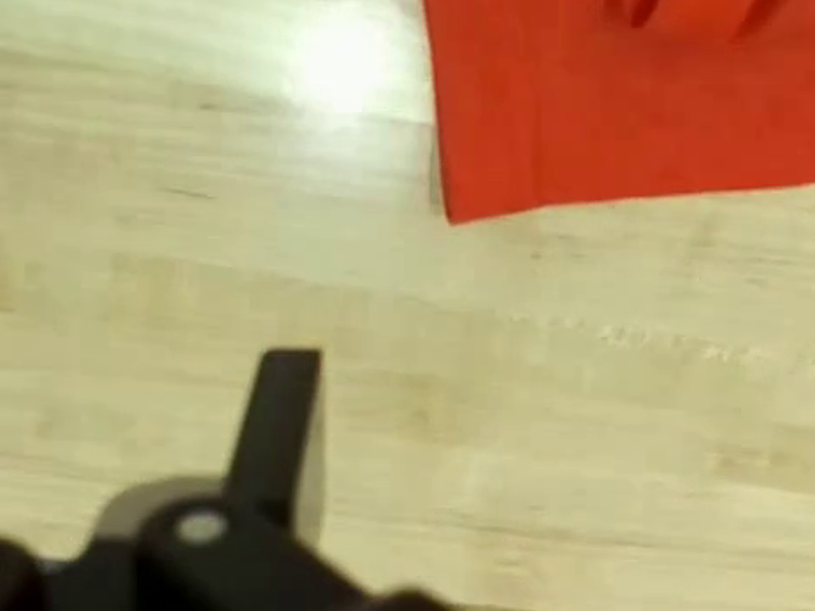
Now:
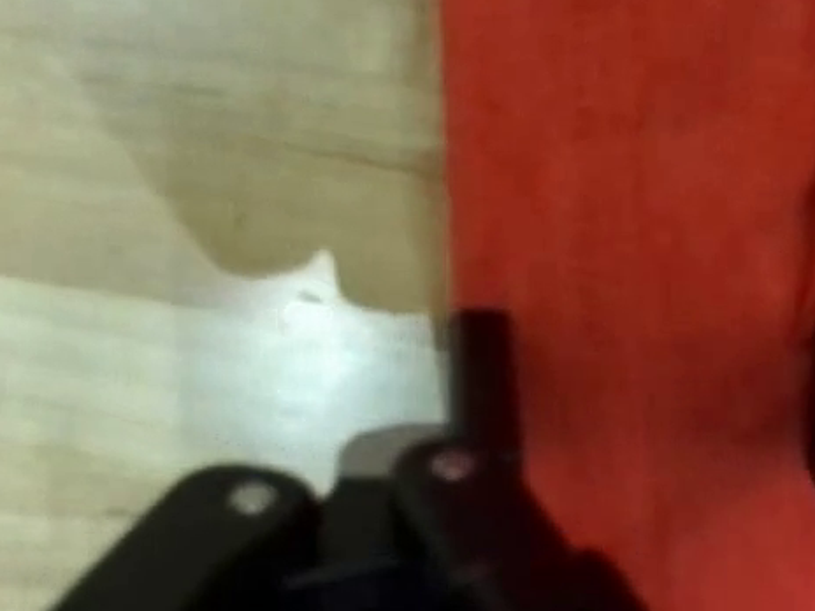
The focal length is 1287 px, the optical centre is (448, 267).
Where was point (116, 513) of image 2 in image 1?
[207, 107]
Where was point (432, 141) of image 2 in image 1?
out of view
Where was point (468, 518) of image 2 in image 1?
on the gripper
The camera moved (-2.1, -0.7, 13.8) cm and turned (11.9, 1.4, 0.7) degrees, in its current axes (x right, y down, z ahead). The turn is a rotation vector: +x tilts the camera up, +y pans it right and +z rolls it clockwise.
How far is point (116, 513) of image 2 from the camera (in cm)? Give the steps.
Same point in image 1: (207, 107)
Lens distortion: small
With the camera's turn undone = (207, 107) rotated by (-11.9, -1.4, -0.7) degrees = (175, 378)
Disparity in y = 378 - 513 = -135 px
Pixels from centre = 378 - 267 = 111 px
Depth = (focal length * move down - pixels from centre * move ahead) / disparity = (1287 * (-0.7) - 111 * 13.8) / (-135) = (-900.9 - 1531.8) / (-135) = -2432.7 / (-135) = 18.0 cm
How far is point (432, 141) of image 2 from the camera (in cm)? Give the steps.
Same point in image 1: out of view, so can't triangulate
Depth: about 15.9 cm
